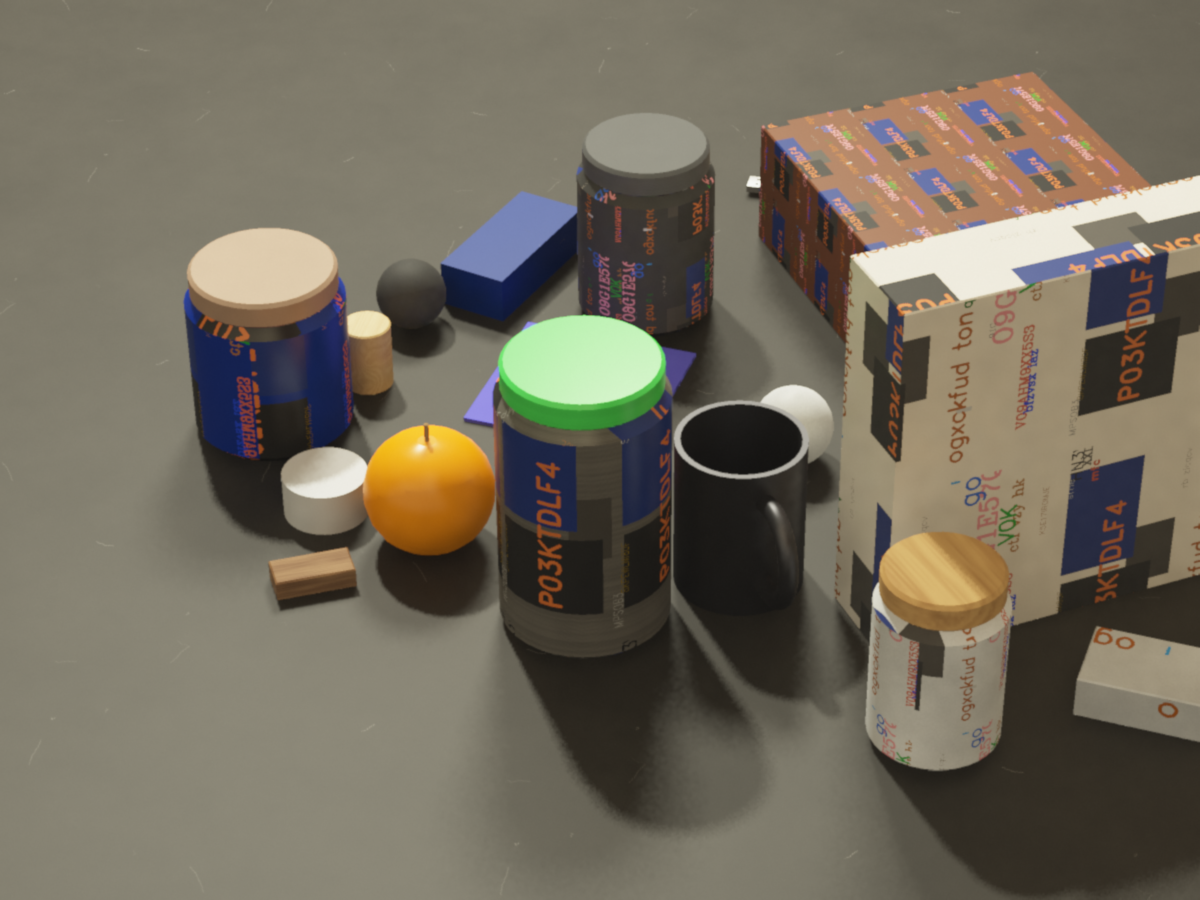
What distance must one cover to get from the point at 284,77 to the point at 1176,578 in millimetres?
731

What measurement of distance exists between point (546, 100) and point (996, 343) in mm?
614

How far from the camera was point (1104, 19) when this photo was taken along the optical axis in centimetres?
204.2

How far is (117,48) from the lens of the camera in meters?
2.019

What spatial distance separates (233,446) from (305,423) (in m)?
0.042

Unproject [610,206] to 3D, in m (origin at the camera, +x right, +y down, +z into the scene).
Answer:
(0.006, -0.134, 1.682)

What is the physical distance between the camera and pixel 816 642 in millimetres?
1510

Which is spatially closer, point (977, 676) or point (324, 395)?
point (977, 676)

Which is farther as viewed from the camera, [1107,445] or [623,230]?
[623,230]

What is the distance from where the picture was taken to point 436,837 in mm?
1397

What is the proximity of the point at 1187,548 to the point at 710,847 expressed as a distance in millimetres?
314

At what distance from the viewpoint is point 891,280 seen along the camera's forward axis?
1.402m

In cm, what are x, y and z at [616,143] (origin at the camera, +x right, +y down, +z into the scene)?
(0.9, -17.0, 169.7)

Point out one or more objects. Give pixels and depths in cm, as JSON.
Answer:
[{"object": "cylinder", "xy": [370, 352], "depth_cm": 167.1}, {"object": "jar", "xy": [646, 222], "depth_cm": 168.2}]

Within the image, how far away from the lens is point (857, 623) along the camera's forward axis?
1517 millimetres

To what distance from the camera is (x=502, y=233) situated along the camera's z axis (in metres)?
1.774

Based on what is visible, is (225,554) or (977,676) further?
(225,554)

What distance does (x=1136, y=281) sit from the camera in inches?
56.01
